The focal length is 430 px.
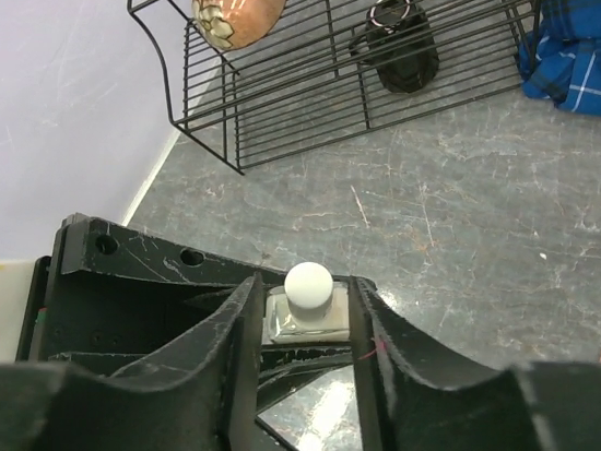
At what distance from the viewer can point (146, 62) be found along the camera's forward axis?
742 millimetres

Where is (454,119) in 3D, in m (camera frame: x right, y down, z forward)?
(0.206, -0.142, 0.565)

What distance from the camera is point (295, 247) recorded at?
2.006 ft

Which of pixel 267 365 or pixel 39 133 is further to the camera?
pixel 39 133

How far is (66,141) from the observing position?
27.13 inches

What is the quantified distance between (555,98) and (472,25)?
0.17 meters

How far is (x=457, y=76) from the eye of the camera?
577 mm

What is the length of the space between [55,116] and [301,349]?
0.66m

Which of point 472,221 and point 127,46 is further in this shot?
point 127,46

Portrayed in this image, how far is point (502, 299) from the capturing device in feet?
1.58

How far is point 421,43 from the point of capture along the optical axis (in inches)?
20.51

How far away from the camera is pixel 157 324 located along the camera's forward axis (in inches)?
7.07

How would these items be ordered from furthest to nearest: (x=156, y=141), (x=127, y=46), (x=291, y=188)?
(x=156, y=141)
(x=127, y=46)
(x=291, y=188)

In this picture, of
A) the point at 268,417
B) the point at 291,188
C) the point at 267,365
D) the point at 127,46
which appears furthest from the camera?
the point at 127,46

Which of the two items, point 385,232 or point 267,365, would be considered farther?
point 385,232

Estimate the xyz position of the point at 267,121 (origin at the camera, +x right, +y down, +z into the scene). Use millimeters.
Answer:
(-54, -168, 696)

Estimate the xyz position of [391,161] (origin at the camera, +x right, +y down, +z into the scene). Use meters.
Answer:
(0.126, -0.089, 0.585)

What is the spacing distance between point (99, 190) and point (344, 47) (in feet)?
1.62

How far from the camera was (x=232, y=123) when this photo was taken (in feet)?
2.38

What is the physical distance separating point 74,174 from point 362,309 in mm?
735

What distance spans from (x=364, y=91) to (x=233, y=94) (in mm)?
229

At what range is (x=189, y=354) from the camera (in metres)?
0.08

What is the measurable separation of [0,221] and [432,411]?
0.78 meters
